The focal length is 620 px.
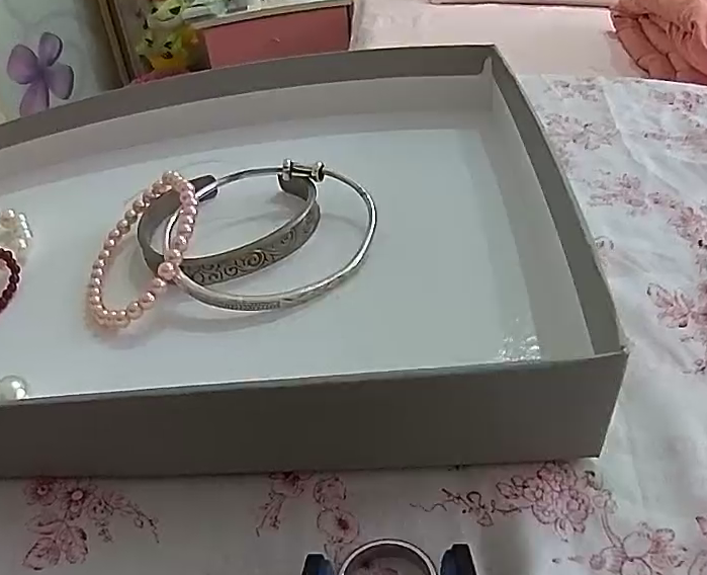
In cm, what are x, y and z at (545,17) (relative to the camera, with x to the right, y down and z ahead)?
(45.4, -68.8, 140.1)

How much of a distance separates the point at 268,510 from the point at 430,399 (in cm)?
4.8

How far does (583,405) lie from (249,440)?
0.238 feet

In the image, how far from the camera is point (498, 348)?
0.547 feet

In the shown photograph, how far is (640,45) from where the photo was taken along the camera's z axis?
1.18m

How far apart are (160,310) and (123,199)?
90 mm

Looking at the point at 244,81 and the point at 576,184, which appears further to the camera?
the point at 244,81

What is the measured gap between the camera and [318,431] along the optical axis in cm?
13.0

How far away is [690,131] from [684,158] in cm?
3.4

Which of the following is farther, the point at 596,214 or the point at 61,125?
the point at 61,125

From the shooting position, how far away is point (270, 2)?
176.6 centimetres

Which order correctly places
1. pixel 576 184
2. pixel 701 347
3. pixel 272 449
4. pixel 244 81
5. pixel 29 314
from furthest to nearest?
1. pixel 244 81
2. pixel 576 184
3. pixel 29 314
4. pixel 701 347
5. pixel 272 449

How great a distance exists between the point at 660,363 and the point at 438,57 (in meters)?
0.18

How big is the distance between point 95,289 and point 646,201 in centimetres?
20.6

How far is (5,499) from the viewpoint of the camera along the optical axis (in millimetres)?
148

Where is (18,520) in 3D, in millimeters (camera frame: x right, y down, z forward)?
(-92, 58, 143)

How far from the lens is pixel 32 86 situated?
62.32 inches

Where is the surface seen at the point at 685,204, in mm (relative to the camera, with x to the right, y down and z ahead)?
(127, -37, 219)

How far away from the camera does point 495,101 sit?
266 mm

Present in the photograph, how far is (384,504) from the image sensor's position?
13.5cm

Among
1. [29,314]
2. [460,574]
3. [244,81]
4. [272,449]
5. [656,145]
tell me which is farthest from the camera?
[244,81]

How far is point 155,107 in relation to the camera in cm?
29.9

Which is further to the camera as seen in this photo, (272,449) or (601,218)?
(601,218)
